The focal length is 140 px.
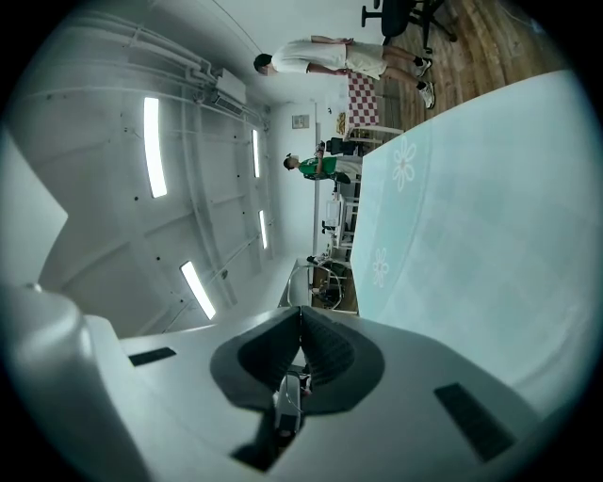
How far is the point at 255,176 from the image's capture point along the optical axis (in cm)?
336.4

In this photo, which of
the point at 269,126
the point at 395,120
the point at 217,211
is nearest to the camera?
the point at 395,120

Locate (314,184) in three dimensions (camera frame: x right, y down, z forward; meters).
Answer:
(0.435, -1.746, 4.390)

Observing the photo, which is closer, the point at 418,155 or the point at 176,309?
the point at 418,155

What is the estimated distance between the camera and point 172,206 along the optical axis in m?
2.038

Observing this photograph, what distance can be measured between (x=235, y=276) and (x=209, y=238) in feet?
4.764

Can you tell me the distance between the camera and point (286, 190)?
15.148 feet

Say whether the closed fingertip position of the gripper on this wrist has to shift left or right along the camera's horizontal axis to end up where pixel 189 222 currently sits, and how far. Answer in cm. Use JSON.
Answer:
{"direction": "left", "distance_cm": 225.6}

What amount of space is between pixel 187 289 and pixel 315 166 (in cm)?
353.7

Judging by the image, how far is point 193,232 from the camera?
2585 mm

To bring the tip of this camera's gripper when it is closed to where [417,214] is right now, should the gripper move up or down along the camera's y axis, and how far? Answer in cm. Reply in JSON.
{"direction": "up", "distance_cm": 11.2}

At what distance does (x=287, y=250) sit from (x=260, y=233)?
5.753 feet

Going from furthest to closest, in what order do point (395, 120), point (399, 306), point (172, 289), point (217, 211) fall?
point (217, 211), point (172, 289), point (395, 120), point (399, 306)

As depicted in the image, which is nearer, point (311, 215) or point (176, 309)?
point (176, 309)

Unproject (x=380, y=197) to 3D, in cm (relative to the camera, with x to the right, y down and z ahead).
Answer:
(32.6, -17.3, 52.8)

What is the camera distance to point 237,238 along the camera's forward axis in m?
3.921

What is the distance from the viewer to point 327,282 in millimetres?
5405

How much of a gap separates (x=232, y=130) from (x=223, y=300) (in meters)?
4.498

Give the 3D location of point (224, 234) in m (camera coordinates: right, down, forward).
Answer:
(-1.949, -0.113, 3.405)

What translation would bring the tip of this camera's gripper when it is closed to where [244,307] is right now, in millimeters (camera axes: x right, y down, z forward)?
(-1529, 1814, 3428)

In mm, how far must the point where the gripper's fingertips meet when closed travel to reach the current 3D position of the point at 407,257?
348

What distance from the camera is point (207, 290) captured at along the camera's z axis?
291.6 centimetres

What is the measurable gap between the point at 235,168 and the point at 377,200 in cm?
391.3

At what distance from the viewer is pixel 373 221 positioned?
0.613m

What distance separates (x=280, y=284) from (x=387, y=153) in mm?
4404

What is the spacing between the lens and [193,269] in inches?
70.87
